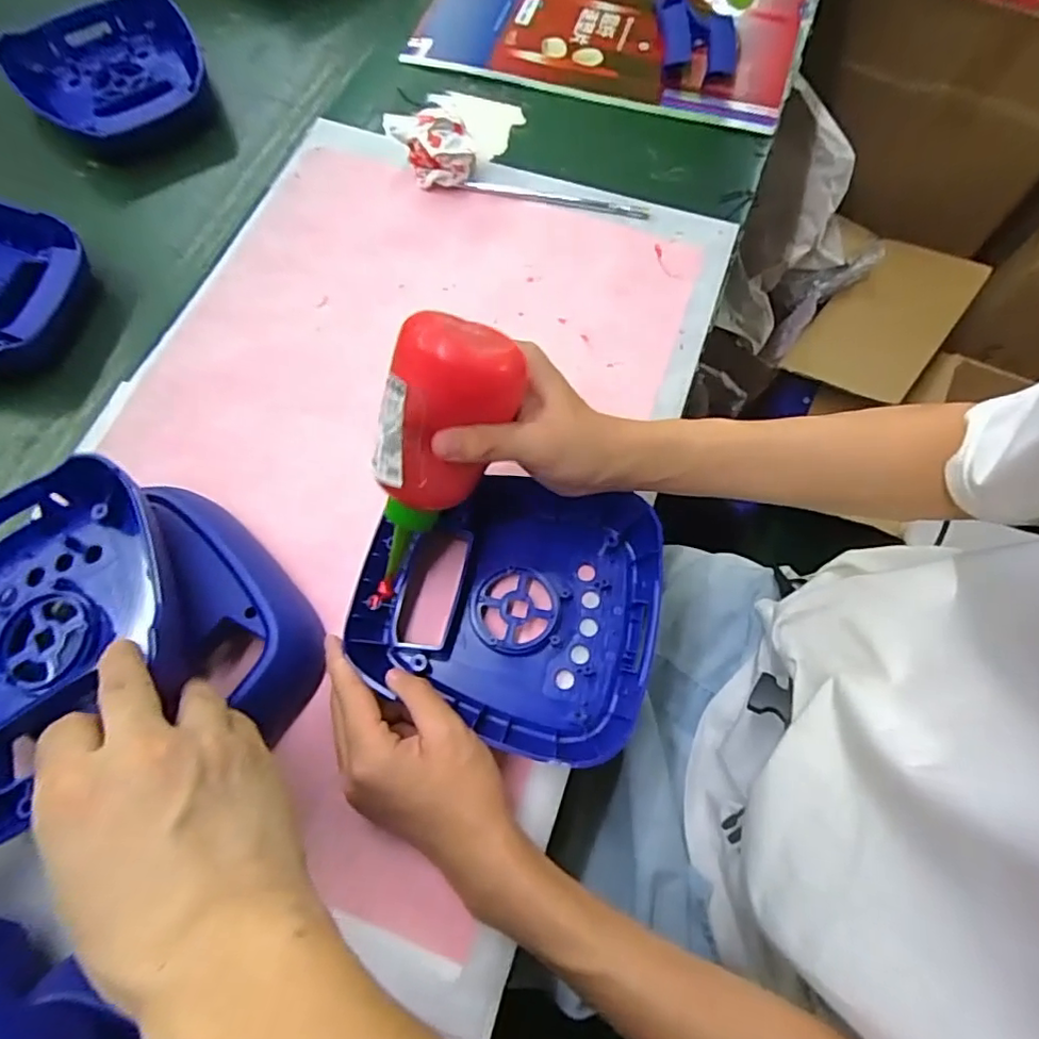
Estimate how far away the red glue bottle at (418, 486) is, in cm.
33.1
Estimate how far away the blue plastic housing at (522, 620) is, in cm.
38.7
